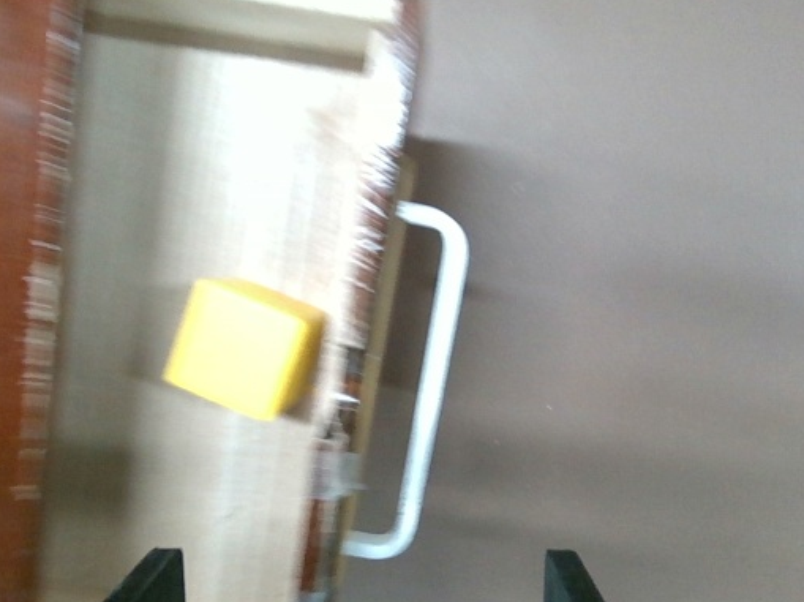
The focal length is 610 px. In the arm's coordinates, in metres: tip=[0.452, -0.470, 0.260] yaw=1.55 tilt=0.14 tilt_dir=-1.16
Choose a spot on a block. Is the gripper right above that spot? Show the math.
Block: at (247, 340)
Spot straight below the gripper: (418, 426)
Offset right in the image ≈ -0.071 m
Offset up in the image ≈ 0.048 m
Image right, in the arm's axes = (cos(yaw), sin(yaw)) = (cos(1.55), sin(1.55)) = (0.021, 1.000)
Image up, in the arm's axes = (-sin(yaw), cos(yaw)) = (-1.000, 0.021)
Move = offset right × image right + offset up × image up = -0.071 × (0.021, 1.000) + 0.048 × (-1.000, 0.021) = (-0.049, -0.070) m
New position = tip + move = (0.452, -0.470) + (-0.049, -0.070) = (0.403, -0.540) m
Distance to move = √((-0.049)² + (-0.070)²) = 0.085 m
Lined up (within 0.02 m)? 0.085 ≥ 0.02, so no
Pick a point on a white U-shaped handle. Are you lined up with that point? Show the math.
White U-shaped handle: at (390, 544)
Spot straight below the gripper: (418, 426)
Offset right in the image ≈ -0.013 m
Offset up in the image ≈ -0.053 m
Image right, in the arm's axes = (cos(yaw), sin(yaw)) = (cos(1.55), sin(1.55)) = (0.021, 1.000)
Image up, in the arm's axes = (-sin(yaw), cos(yaw)) = (-1.000, 0.021)
Move = offset right × image right + offset up × image up = -0.013 × (0.021, 1.000) + (-0.053) × (-1.000, 0.021) = (0.053, -0.014) m
New position = tip + move = (0.452, -0.470) + (0.053, -0.014) = (0.505, -0.484) m
Distance to move = √(0.053² + (-0.014)²) = 0.055 m
Lined up (within 0.02 m)? 0.055 ≥ 0.02, so no
